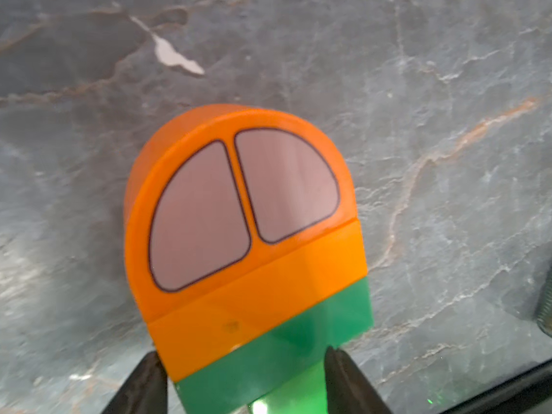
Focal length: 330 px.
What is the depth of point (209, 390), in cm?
8.6
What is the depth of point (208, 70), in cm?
10.1
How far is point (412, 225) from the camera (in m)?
0.150
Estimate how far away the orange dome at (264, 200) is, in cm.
8.0
